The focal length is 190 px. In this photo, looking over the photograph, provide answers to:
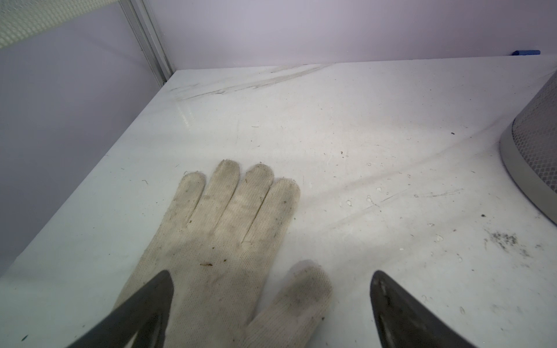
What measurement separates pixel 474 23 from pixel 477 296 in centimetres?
42.1

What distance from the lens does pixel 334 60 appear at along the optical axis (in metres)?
0.390

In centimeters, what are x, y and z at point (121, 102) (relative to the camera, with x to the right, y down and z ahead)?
(-25.2, -10.6, 32.6)

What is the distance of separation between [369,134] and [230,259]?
0.200m

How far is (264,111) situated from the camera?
284mm

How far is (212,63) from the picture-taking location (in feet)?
1.374

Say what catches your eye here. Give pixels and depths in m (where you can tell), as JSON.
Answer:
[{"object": "bin", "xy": [536, 144]}, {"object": "glove", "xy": [222, 241], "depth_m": 0.162}]

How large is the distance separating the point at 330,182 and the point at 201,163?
0.147 metres

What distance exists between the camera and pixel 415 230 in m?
0.160

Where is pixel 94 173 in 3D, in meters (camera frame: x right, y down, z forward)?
(-0.216, 0.003, 0.236)

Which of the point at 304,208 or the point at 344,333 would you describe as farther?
the point at 304,208

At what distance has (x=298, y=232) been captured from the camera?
0.548 feet

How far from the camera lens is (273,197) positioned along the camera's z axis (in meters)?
0.184

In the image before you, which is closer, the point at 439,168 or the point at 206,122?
the point at 439,168

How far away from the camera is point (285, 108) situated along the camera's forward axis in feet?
0.934

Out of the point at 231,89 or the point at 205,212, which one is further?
the point at 231,89

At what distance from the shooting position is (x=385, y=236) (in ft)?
0.520

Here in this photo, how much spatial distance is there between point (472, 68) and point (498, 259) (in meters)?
0.308
